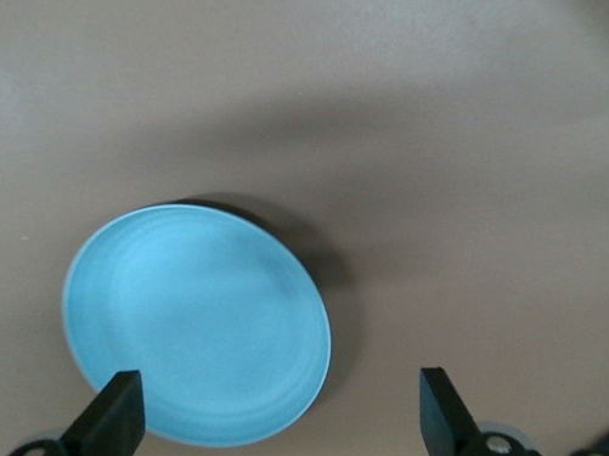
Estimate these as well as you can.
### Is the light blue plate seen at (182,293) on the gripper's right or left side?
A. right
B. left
B

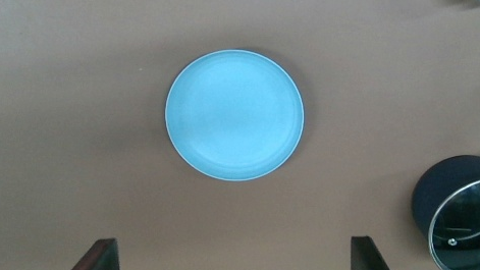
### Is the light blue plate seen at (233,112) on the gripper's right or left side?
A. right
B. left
B

